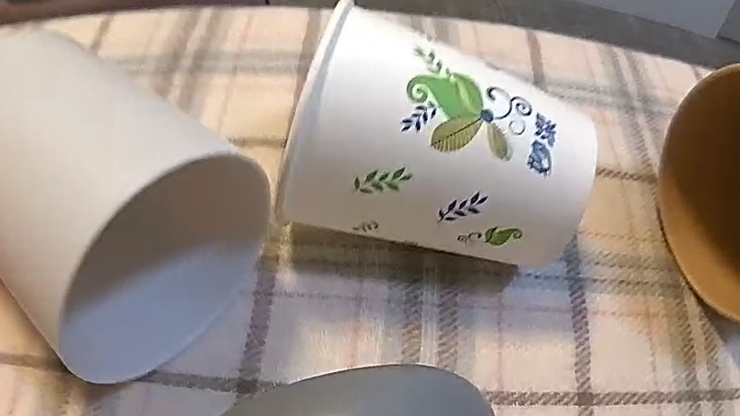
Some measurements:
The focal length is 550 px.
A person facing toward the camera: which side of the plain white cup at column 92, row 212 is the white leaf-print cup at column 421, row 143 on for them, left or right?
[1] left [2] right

[1] left

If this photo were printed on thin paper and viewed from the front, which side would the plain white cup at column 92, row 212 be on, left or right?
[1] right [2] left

[2] left

